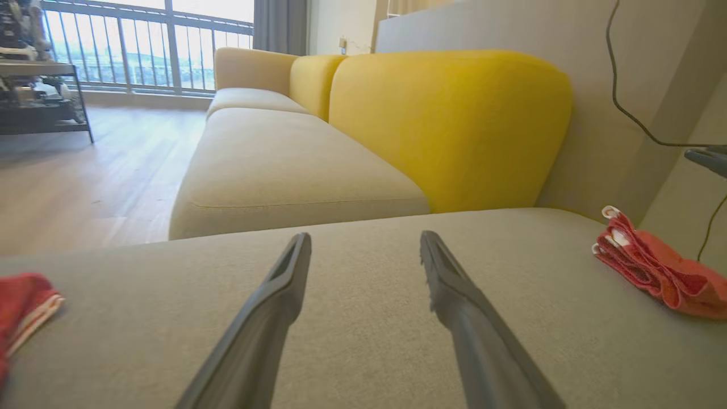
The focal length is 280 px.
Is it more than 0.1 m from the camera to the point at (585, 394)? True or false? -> True.
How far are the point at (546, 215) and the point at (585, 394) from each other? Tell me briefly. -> Close to 0.474 m.
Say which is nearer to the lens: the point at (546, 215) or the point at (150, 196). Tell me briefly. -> The point at (546, 215), I think.
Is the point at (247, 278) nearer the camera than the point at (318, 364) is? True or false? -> False.
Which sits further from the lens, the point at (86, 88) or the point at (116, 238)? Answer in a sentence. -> My answer is the point at (86, 88).
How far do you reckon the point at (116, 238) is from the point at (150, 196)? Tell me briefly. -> About 0.338 m, straight-line.
